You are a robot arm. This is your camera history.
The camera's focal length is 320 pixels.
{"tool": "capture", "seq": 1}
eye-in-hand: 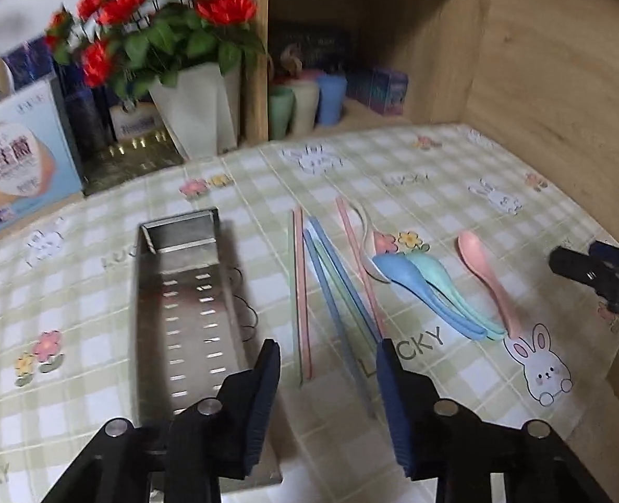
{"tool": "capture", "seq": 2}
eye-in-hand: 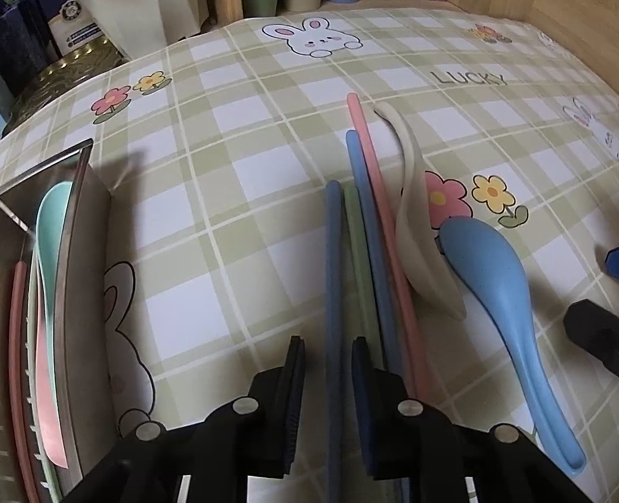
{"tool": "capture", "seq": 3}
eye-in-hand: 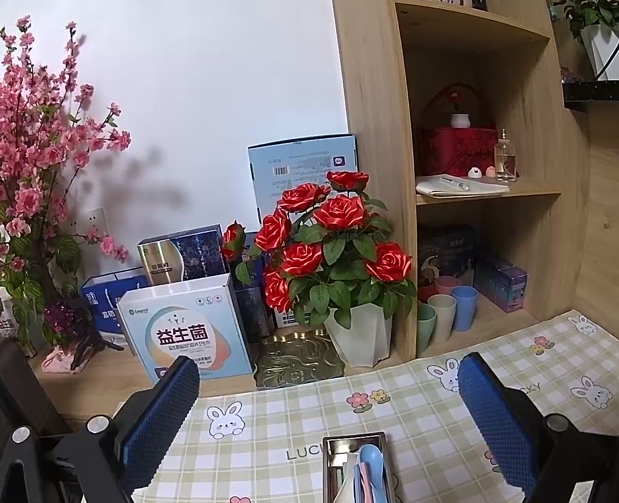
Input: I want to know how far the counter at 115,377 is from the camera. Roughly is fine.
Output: It's about 0.73 m away.
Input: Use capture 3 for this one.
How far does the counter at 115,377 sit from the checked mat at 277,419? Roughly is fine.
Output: Roughly 0.52 m.
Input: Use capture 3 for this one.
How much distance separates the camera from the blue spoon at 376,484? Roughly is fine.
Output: Its depth is about 0.36 m.
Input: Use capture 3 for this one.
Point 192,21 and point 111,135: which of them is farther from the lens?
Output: That would be point 192,21.
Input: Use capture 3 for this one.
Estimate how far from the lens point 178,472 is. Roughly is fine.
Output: Roughly 0.42 m.
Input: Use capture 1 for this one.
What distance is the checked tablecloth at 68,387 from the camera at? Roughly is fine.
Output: The checked tablecloth at 68,387 sits about 0.23 m away.
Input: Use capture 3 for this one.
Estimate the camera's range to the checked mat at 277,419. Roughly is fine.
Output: 0.54 m or so.
